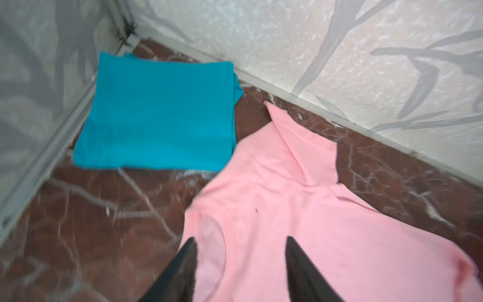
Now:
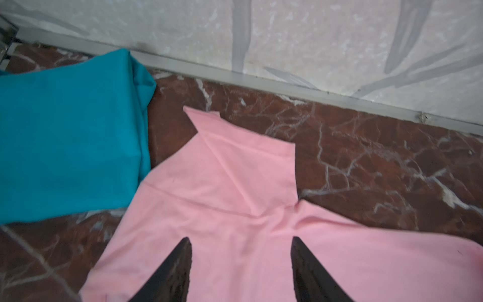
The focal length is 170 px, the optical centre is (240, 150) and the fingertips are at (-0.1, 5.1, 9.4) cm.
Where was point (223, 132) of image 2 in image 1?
[290, 124]
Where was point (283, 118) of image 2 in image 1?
[327, 134]
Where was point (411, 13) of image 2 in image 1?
[423, 86]
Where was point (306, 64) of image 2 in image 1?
[347, 101]
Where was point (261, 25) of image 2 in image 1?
[329, 70]
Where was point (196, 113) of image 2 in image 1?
[273, 107]
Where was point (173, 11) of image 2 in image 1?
[273, 47]
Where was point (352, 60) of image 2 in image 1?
[379, 105]
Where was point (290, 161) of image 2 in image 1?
[333, 154]
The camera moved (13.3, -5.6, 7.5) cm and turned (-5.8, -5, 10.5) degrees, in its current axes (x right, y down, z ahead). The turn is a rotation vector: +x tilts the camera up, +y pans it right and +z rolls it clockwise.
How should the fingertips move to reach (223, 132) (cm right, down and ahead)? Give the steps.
Same point in image 1: (290, 124)
Lens distortion: small
With the camera's turn undone = (290, 124) rotated by (5.8, 5, -10.5) degrees = (300, 94)
Disparity in x = 300 - 223 = 77 px
Pixels from centre = 300 - 240 = 60 px
Depth = (focal length * move right - pixels from centre * move ahead) / disparity = (170 * 13.3 - 60 * 7.5) / 77 = (2261 - 450) / 77 = 1811 / 77 = 23.5 cm
Right of the camera ~ -2.3 cm
Down from the camera ~ -2.3 cm
Offset = (right, down, depth) - fingertips = (-2.3, -2.3, 23.5) - (-0.1, 5.1, 9.4) = (-2.2, -7.4, 14.1) cm
Between the fingers? no
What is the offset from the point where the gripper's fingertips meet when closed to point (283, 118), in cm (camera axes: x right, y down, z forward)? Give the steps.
Same point in image 1: (327, 134)
Lens distortion: small
With the camera's turn undone = (327, 134) rotated by (5.8, 5, -10.5) degrees = (342, 97)
Disparity in x = 342 - 283 = 59 px
Pixels from centre = 342 - 240 = 102 px
Depth = (focal length * move right - pixels from centre * move ahead) / disparity = (170 * 13.3 - 102 * 7.5) / 59 = (2261 - 765) / 59 = 1496 / 59 = 25.4 cm
Right of the camera ~ 6.4 cm
Down from the camera ~ -4.5 cm
Offset = (right, down, depth) - fingertips = (6.4, -4.5, 25.4) - (-0.1, 5.1, 9.4) = (6.5, -9.6, 16.0) cm
Between the fingers? no
